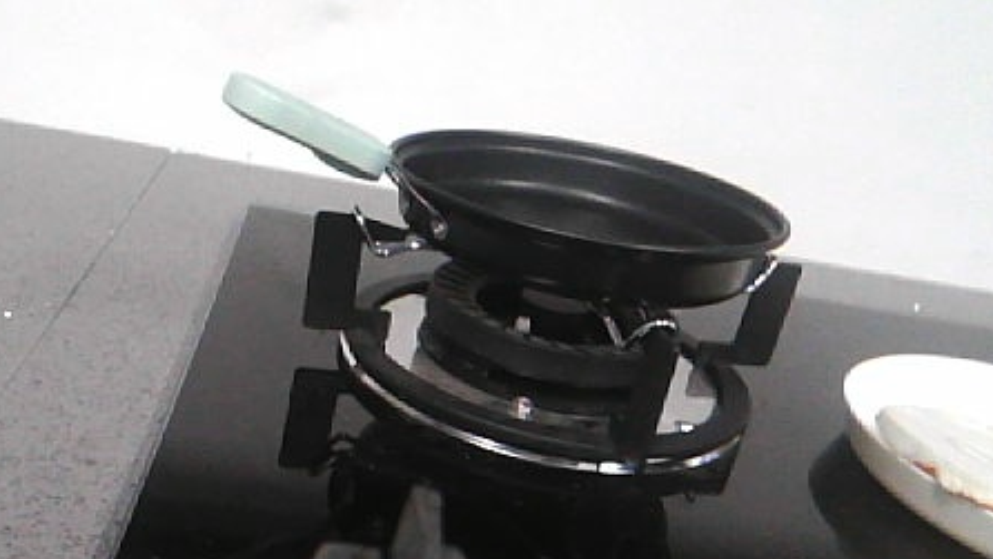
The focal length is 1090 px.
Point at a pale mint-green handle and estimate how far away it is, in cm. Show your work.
Position in the image: (306, 125)
Edges: (224, 87), (385, 167)
Apparent span = √((385 − 224)² + (167 − 87)²) = 180 px
Actual span ≈ 6.1 cm
Distance from the camera = focal length × actual span ÷ apparent span = 1090 × 6.1 ÷ 180 = 36.9 cm
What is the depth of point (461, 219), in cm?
39.0
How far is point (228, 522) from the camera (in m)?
0.343
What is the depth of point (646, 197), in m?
0.508
